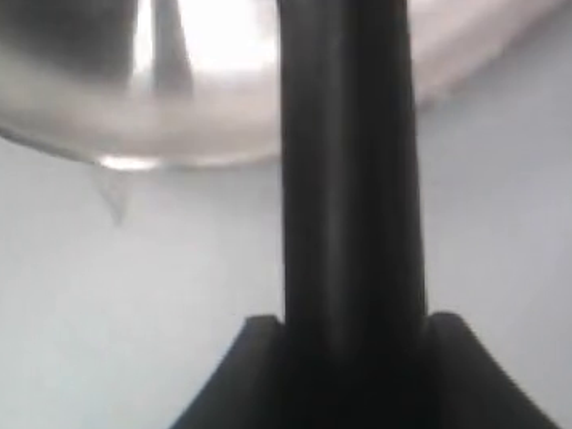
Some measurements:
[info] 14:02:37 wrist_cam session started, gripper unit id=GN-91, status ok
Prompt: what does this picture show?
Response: a blurry close-up of a black upright bar in front of a shiny, round metal object on a pale surface.

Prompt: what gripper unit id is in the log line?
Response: GN-91

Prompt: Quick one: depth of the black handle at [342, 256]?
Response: 10.4 cm

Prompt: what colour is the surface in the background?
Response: it's a pale grey-white.

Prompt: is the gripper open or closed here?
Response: it's hard to tell, since the dark shapes at the bottom blend together.

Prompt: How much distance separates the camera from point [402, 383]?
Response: 10.3 cm

